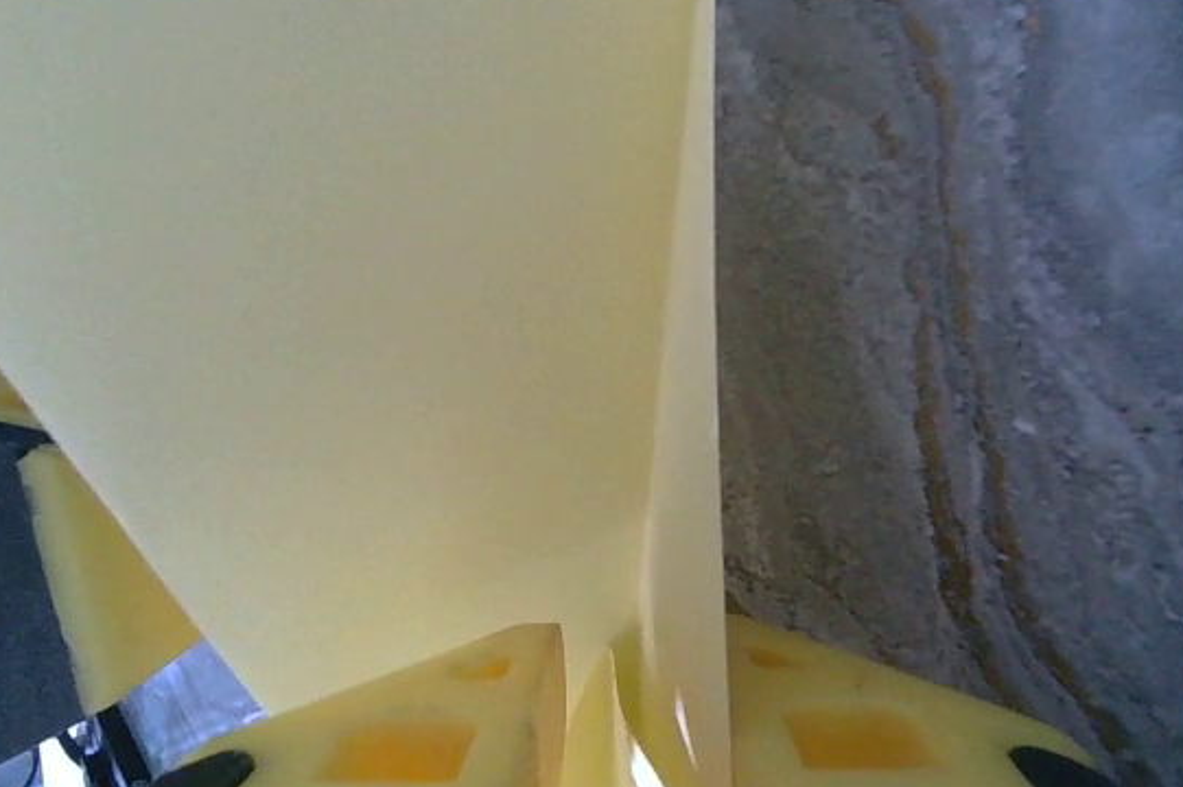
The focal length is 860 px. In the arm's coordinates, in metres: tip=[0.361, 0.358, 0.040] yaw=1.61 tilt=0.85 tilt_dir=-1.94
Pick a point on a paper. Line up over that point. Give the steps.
Paper: pixel (315, 143)
Where the gripper would land: (751, 597)
Error right in the picture ≈ -0.028 m
Error up in the picture ≈ 0.056 m
Picture right, in the arm's axes = (cos(yaw), sin(yaw)) = (cos(1.61), sin(1.61)) = (-0.039, 0.999)
Picture up, in the arm's axes = (-sin(yaw), cos(yaw)) = (-0.999, -0.039)
Move = error right × picture right + error up × picture up = -0.028 × (-0.039, 0.999) + 0.056 × (-0.999, -0.039) = (-0.055, -0.030) m
Target = tip + move = (0.361, 0.358) + (-0.055, -0.030) = (0.306, 0.328) m
Length of the move = √((-0.055)² + (-0.030)²) = 0.063 m
Lined up before the move (within 0.02 m)? 0.063 ≥ 0.02, so no
